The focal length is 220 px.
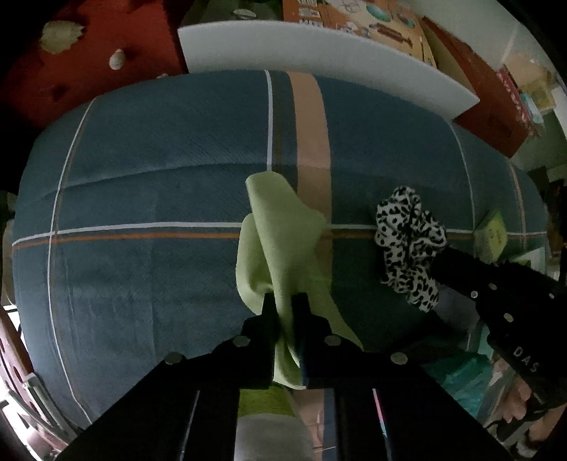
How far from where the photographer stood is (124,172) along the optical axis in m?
0.121

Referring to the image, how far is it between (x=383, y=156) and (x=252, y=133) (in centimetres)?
10.4

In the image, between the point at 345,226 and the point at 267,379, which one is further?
the point at 345,226

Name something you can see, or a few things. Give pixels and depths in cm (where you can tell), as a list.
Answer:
- white foam board (319, 53)
- black-and-white leopard scrunchie (408, 234)
- light green cloth (280, 241): 11.7 cm
- blue plaid cushion (160, 177): 12.5 cm

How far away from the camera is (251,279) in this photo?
12.1cm

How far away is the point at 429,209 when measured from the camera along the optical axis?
0.155m

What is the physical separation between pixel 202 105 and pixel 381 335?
22.1 centimetres

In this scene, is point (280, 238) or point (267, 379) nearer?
point (267, 379)

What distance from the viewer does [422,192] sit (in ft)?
0.509

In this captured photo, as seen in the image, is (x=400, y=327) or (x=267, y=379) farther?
(x=400, y=327)

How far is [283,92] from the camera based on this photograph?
0.146 m

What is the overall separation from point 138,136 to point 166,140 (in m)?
0.028

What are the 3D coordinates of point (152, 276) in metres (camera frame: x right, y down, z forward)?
(-0.082, 0.021, 0.119)

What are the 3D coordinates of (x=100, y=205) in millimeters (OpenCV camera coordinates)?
(-132, -27, 116)

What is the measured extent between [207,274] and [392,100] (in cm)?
23.2

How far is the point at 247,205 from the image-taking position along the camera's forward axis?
0.431 ft

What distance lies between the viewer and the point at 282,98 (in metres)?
0.145

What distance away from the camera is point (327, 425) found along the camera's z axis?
13.0 centimetres
